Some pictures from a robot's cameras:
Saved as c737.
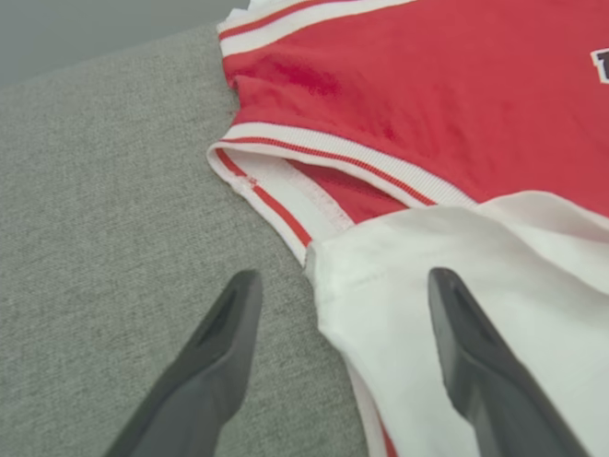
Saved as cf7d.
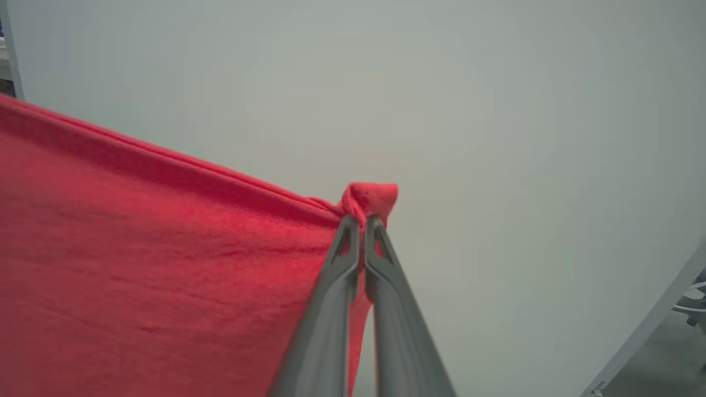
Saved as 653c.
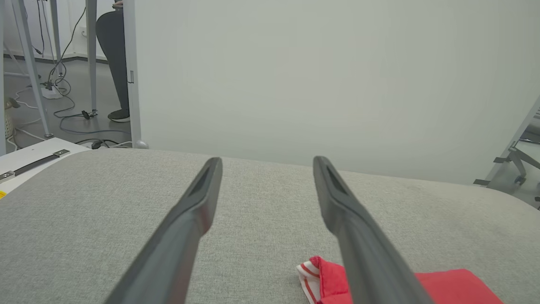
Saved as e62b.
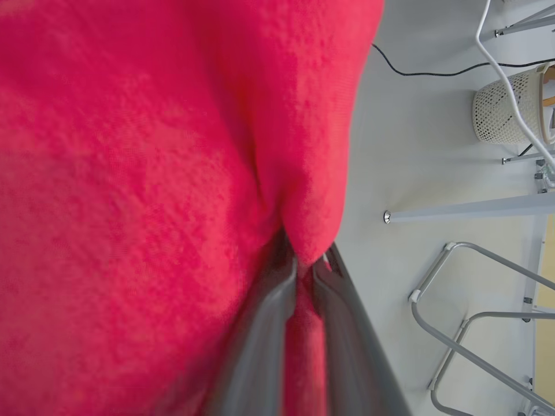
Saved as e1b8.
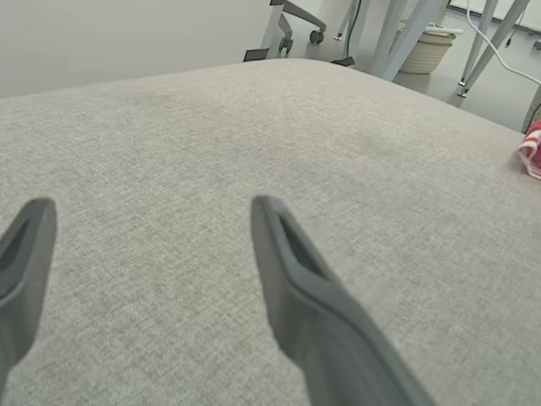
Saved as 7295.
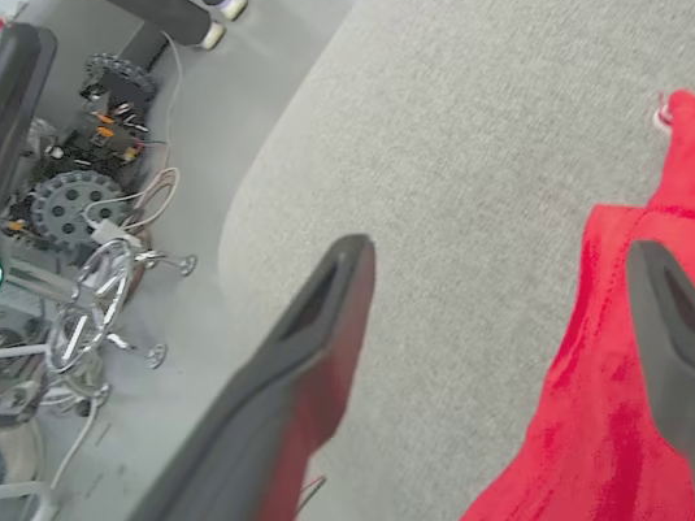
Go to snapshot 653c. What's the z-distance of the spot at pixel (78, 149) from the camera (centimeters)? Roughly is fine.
70
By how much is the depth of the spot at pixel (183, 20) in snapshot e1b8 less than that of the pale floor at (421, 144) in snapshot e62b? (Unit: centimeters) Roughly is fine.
36
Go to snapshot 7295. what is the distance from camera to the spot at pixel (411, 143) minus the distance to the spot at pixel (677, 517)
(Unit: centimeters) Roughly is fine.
18
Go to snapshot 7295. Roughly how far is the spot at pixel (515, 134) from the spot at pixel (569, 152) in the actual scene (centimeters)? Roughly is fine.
4
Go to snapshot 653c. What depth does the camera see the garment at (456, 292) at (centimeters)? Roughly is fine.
23
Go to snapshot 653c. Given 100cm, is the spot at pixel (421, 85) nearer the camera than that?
Yes
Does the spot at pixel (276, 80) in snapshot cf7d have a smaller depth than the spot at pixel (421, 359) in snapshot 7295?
No
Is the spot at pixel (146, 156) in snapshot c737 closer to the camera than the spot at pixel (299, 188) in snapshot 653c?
Yes
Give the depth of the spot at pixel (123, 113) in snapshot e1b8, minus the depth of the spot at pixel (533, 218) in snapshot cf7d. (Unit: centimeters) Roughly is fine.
-10
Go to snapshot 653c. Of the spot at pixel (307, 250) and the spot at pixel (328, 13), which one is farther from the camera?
spot at pixel (328, 13)
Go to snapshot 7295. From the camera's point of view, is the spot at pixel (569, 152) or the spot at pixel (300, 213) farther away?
spot at pixel (300, 213)
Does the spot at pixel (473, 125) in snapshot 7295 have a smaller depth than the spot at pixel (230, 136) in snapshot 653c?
Yes
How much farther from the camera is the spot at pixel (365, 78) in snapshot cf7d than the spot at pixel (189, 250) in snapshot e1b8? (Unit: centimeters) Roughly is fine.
19
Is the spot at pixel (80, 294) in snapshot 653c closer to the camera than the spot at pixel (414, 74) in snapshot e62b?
Yes
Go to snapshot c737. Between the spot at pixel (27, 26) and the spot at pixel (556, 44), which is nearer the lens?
spot at pixel (556, 44)
